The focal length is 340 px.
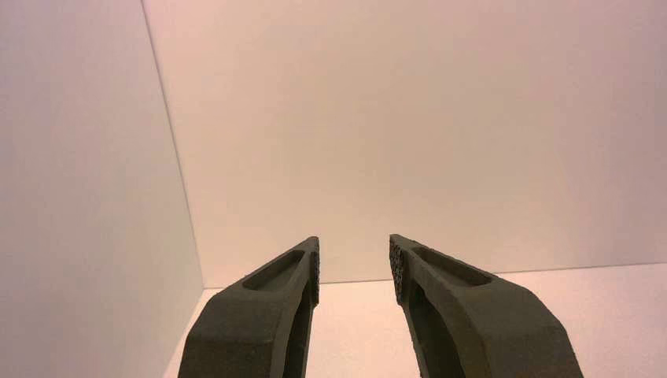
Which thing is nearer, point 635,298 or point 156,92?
point 156,92

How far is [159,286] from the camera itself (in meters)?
0.534

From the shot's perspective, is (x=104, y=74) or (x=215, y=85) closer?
(x=104, y=74)

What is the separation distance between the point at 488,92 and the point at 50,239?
0.626 meters

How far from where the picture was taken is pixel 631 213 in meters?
0.658

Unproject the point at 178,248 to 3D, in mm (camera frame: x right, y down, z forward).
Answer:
(-269, 99, 595)

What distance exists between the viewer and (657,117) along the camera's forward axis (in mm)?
589

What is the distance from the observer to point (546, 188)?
0.633 meters

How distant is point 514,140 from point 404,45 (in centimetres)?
25.8

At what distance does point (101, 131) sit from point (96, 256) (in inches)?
6.03

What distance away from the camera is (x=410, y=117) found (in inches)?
22.60

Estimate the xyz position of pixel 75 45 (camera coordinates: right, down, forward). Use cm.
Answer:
(-29.4, -16.8, 38.7)

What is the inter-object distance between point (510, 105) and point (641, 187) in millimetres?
322

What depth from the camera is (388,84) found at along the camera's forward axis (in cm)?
55.3

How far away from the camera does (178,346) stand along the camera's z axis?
57.4cm

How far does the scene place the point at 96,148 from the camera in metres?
0.411

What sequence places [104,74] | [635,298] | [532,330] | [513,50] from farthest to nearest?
[635,298] > [513,50] > [104,74] > [532,330]

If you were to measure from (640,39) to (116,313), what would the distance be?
2.861 ft

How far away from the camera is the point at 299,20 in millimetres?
518

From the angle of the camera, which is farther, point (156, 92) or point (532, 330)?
point (156, 92)

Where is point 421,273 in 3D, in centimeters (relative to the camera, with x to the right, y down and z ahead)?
(2.6, 2.5, 10.2)

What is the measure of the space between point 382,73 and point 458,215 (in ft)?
0.992

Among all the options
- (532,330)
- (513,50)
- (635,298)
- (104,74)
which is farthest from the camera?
(635,298)
